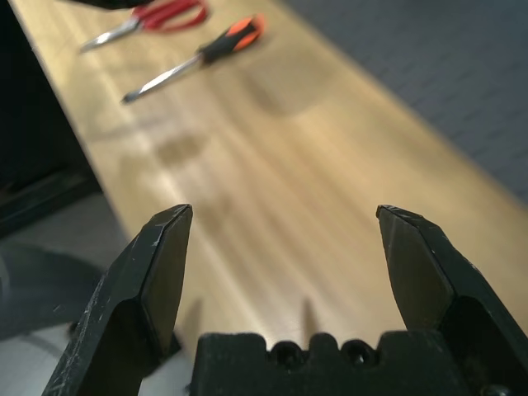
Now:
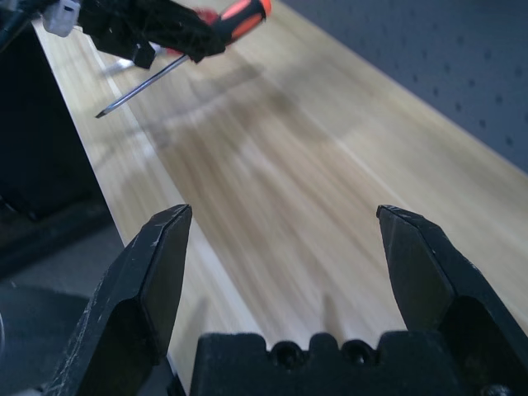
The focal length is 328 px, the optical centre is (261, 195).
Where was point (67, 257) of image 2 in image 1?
[47, 227]
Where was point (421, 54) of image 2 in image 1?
[369, 38]
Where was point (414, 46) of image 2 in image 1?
[363, 31]
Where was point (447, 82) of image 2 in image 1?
[389, 64]
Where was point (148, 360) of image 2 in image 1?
on the gripper
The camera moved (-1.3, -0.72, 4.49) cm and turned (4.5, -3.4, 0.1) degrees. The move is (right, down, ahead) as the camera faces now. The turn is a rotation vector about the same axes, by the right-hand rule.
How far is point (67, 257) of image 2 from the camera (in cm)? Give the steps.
Match in image 1: (47, 227)
Lens distortion: small
Corrected for the turn = (47, 227) rotated by (-4.5, 3.4, -0.1) degrees = (72, 252)
Parallax in x = 72 - 67 = 5 px, too small to triangulate
Estimated depth ≈ 87.8 cm
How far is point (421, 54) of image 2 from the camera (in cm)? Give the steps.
Match in image 1: (369, 38)
Lens distortion: small
Corrected for the turn = (369, 38) rotated by (-4.5, 3.4, -0.1) degrees = (387, 65)
Parallax in x = 387 - 421 = -34 px
Pixels from centre = 387 - 261 = 126 px
Depth = (focal length × move right - pixels from centre × move ahead) / parallax = (328 × (-1.3) - 126 × 4.49) / (-34) = (-426.4 - 565.74) / (-34) = -992.14 / (-34) = 29.2 cm
